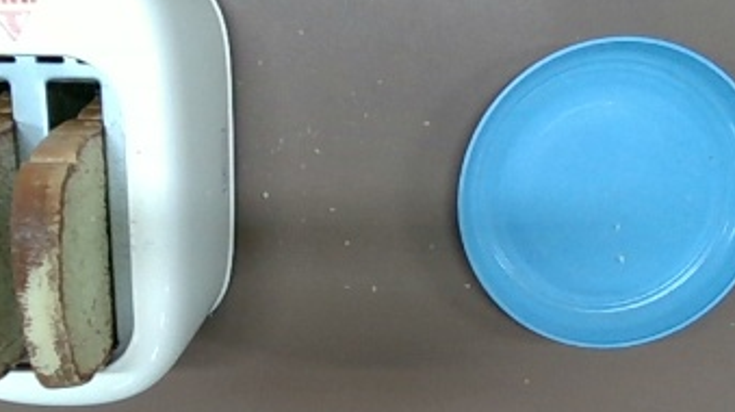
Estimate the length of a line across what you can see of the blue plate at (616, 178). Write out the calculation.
Real span ≈ 19.9 cm
Opposite edges: (614, 37), (614, 345)
Apparent span = 345 - 37 = 308 px
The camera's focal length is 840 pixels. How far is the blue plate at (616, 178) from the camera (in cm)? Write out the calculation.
Depth = focal length * real span / apparent span = 840 * 19.9 / 308 = 54.3 cm
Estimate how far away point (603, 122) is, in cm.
53.6
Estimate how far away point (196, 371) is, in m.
0.587
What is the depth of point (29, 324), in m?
0.330
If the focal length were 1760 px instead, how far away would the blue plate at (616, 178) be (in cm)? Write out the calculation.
Depth = focal length * real span / apparent span = 1760 * 19.9 / 308 = 113.7 cm
